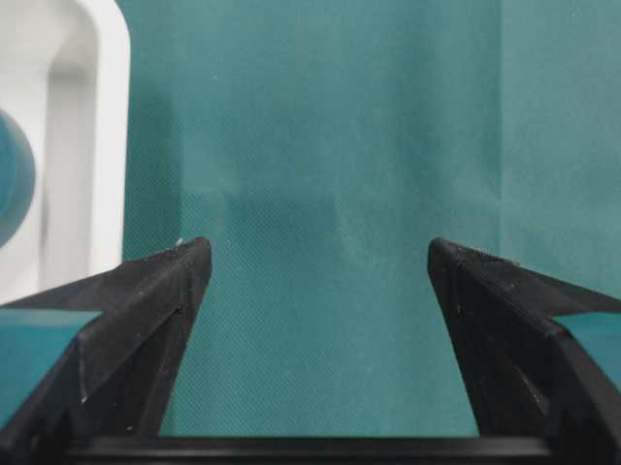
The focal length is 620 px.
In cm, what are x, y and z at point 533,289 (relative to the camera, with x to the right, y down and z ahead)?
(4.3, 1.1, 11.5)

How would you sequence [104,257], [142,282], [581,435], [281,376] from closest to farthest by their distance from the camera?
[581,435], [142,282], [104,257], [281,376]

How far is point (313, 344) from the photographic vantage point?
0.787ft

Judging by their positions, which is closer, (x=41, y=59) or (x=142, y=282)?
(x=142, y=282)

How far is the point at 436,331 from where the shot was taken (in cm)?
24.2

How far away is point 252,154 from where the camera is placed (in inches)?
9.70

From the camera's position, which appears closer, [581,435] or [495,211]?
[581,435]

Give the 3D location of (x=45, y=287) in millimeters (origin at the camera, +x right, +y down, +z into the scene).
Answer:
(-98, 22, 236)

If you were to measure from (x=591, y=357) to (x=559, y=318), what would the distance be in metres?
0.013

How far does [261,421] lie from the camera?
0.774 ft

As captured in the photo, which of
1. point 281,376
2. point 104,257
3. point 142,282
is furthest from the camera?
point 281,376

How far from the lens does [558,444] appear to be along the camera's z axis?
0.292 ft

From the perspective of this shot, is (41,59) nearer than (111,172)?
No

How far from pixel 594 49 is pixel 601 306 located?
0.190 m

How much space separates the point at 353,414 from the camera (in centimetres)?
23.8

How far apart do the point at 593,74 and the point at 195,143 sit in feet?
0.547

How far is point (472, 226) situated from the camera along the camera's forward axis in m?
0.247

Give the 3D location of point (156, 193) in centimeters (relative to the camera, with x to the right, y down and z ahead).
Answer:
(-5.7, -1.4, 24.3)

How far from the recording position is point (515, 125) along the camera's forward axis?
0.252 metres

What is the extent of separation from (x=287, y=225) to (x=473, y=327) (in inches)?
4.63

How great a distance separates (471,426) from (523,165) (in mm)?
106

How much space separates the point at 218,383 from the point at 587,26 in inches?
8.29

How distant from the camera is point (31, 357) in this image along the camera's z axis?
0.091 meters
